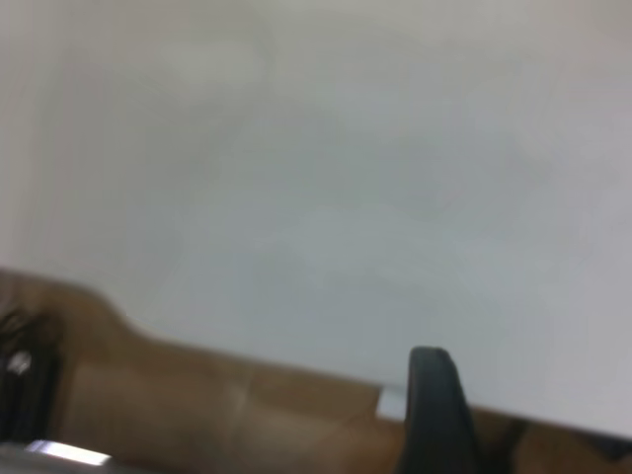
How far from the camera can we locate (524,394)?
0.402 metres

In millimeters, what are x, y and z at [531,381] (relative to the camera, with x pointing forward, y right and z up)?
(404, 148, -93)

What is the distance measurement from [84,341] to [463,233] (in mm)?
1001

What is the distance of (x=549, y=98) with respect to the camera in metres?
0.460

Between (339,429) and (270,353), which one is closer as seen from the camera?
(270,353)

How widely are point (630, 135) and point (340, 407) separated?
88.8 cm

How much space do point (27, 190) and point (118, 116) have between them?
0.283ft

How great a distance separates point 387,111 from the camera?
46.0 cm

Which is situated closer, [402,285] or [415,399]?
[415,399]

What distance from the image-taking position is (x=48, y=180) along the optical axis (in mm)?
447

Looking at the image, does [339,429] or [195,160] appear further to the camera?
[339,429]

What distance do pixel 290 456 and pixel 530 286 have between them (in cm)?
92.2

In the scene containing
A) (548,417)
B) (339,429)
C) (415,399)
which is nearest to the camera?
(415,399)

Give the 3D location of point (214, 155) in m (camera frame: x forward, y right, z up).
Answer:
(0.452, -0.072, 0.065)

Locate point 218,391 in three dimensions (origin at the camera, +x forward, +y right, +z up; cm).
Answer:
(123.5, -18.8, -30.7)

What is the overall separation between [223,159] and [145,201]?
0.065 meters

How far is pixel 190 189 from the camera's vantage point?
17.50 inches

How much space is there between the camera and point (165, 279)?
42.6 cm

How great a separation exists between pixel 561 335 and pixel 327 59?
0.266m

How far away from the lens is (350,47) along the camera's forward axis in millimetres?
474

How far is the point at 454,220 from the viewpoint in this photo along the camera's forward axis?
0.436 metres

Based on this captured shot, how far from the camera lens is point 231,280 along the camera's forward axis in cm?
42.5

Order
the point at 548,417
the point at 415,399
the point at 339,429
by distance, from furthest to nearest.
the point at 339,429 → the point at 548,417 → the point at 415,399
